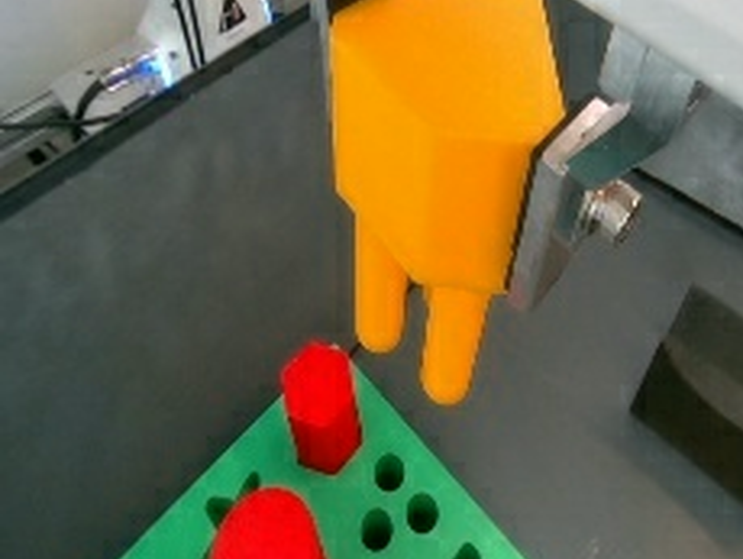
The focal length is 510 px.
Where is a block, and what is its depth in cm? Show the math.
Location: (324, 415)
Opposite edges: (290, 414), (354, 403)
Span in the image = √((354 − 290)² + (414 − 403)²) = 65 px
True span ≈ 4.1 cm
Depth = focal length × true span / span in the image = 510 × 4.1 / 65 = 32.2 cm
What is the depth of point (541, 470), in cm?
40.7
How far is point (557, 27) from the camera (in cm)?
63.3
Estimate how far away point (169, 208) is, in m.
0.38
